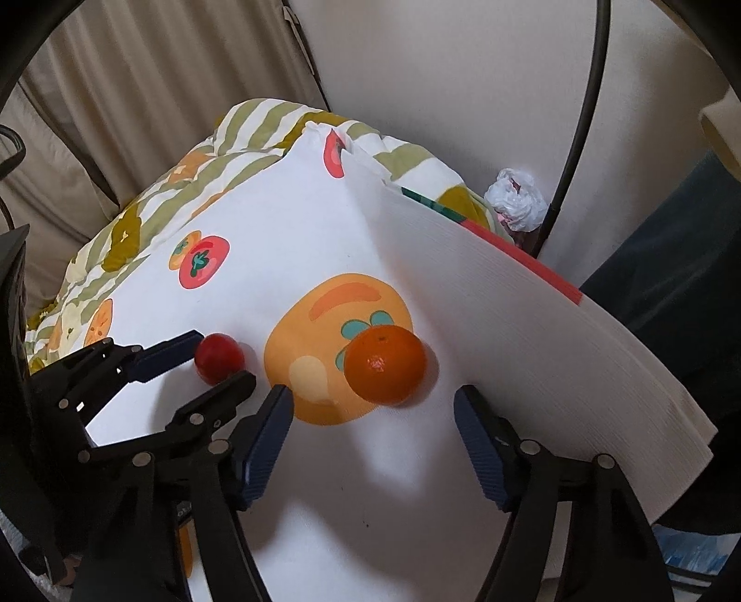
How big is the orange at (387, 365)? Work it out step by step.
Actual size ≈ 3.8 cm
Endpoints: (343, 365), (427, 365)
Size in pixels = 427 − 343 = 84 px
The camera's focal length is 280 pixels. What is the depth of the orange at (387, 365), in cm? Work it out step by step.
Depth = focal length × actual size / size in pixels = 280 × 3.8 / 84 = 12.7 cm
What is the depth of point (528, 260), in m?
0.084
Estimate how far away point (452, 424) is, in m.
0.125
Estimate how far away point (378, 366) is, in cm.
11.8
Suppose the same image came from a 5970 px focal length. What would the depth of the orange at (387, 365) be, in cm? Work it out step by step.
Depth = focal length × actual size / size in pixels = 5970 × 3.8 / 84 = 270.1 cm
